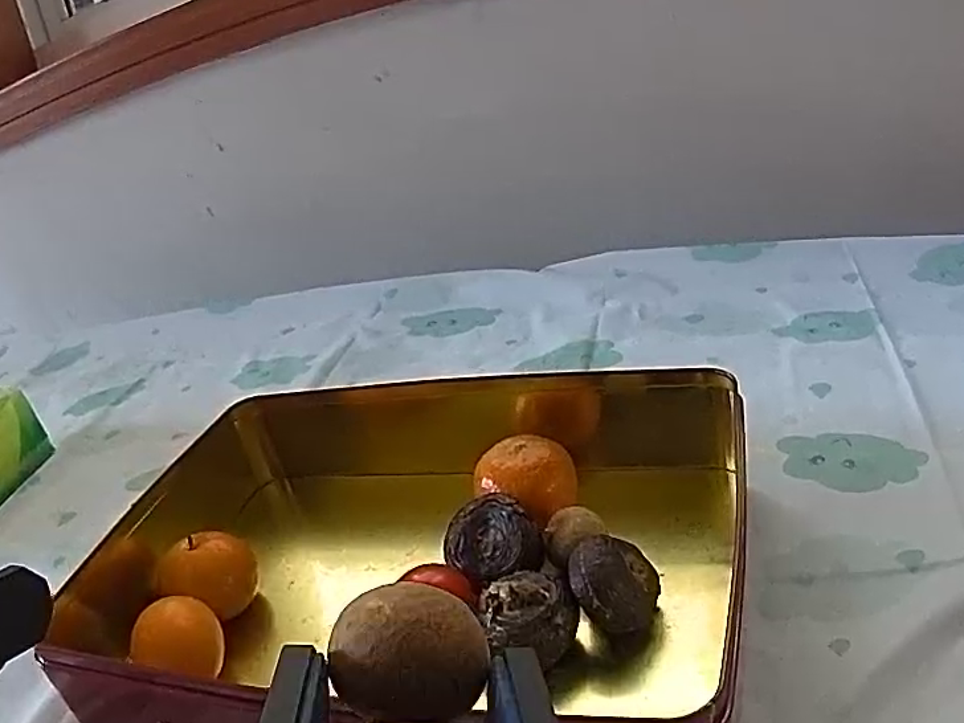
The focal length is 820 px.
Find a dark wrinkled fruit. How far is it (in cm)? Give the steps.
Pixel: (491, 540)
Endpoints: (444, 553), (537, 522)
Span in pixels = sqrt((537 - 444)**2 + (553 - 522)**2) = 98 px
Physical span ~ 3.6 cm
Distance from the camera = focal length * physical span / span in pixels = 820 * 3.6 / 98 = 30.1 cm
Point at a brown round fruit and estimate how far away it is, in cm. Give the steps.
Pixel: (404, 648)
Endpoints: (327, 650), (487, 654)
Span in pixels = sqrt((487 - 327)**2 + (654 - 650)**2) = 160 px
Physical span ~ 2.4 cm
Distance from the camera = focal length * physical span / span in pixels = 820 * 2.4 / 160 = 12.3 cm
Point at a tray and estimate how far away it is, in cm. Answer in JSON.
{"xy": [344, 486], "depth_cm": 39.2}
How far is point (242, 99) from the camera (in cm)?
73.1
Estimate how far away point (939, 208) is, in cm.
54.3
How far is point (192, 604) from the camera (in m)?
0.296
